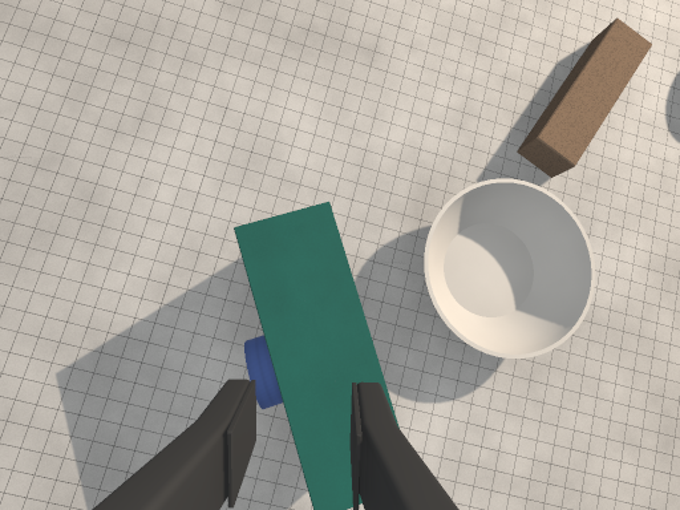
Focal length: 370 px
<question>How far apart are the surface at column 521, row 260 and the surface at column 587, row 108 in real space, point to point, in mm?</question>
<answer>112 mm</answer>
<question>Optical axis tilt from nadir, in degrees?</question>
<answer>9 deg</answer>
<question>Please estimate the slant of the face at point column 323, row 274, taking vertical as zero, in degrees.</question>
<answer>90 deg</answer>
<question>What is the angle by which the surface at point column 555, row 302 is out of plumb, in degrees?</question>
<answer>41 deg</answer>
